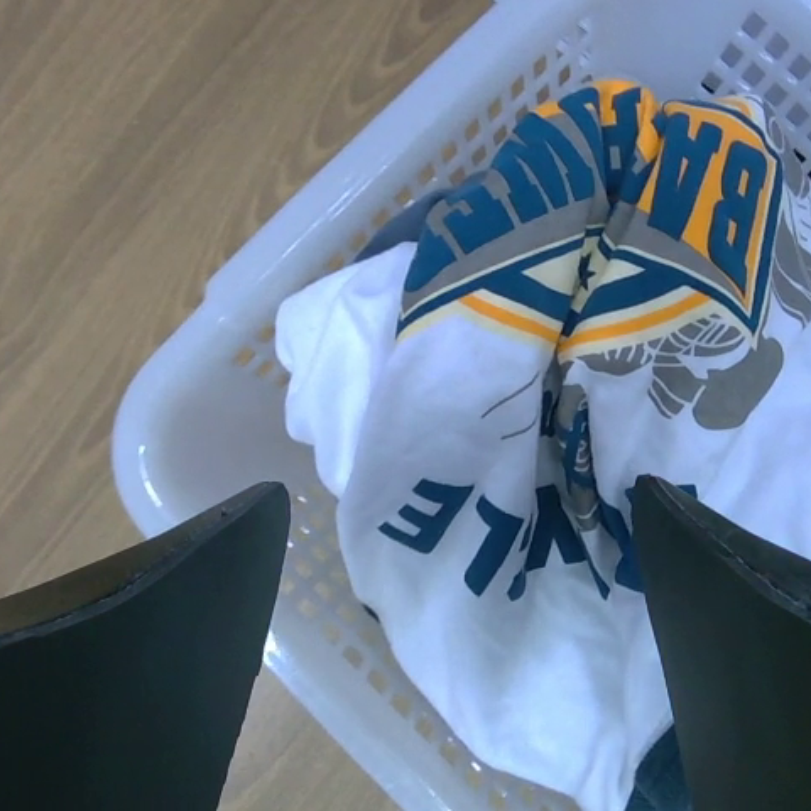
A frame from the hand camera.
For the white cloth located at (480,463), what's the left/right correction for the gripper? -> right by 0.2 in
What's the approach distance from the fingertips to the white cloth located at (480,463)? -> 0.6 in
